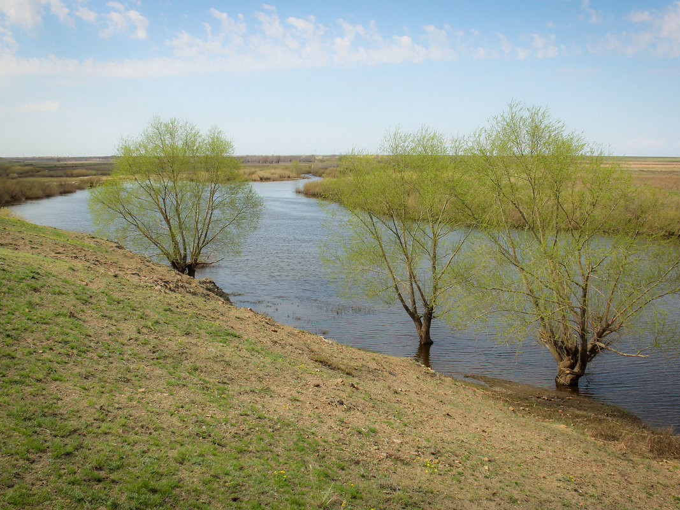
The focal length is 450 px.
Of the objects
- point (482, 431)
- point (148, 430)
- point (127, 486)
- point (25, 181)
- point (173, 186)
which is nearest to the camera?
point (127, 486)

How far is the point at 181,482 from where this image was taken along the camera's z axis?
531 centimetres

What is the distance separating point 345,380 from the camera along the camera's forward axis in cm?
1048

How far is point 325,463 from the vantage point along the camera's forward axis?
21.2 ft

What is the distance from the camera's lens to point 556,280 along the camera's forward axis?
13.4 meters

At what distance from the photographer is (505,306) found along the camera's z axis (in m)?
14.4

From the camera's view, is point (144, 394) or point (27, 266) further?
point (27, 266)

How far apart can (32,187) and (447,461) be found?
2622 inches

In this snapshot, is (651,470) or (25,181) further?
(25,181)

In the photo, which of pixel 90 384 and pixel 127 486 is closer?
pixel 127 486

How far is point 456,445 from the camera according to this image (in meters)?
8.03

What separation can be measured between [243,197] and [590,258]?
20555 millimetres

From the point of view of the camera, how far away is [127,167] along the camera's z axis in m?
25.8

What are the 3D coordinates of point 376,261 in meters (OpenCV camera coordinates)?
(1.63, 0.29, 19.72)

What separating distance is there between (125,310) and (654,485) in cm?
1101

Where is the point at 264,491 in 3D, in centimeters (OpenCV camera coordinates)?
(-92, 288, 554)

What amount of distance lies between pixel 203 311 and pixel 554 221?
11.4 m

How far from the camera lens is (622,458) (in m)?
9.01

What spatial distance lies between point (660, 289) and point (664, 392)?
3.60 metres

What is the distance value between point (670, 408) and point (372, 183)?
12823mm

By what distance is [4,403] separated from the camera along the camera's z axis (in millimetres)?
5753

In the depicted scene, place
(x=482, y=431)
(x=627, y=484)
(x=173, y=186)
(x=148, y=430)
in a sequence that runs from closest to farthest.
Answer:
(x=148, y=430), (x=627, y=484), (x=482, y=431), (x=173, y=186)

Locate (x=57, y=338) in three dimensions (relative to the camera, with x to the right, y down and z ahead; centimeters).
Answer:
(-480, 142, 788)
